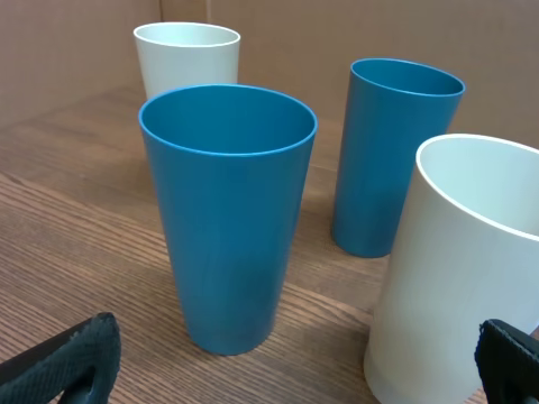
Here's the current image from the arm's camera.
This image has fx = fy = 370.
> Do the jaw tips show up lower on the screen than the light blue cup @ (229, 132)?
yes
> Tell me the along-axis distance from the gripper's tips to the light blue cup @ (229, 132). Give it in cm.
16.1 cm
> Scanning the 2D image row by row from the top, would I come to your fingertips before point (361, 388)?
yes
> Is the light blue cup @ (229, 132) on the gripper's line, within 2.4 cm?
no
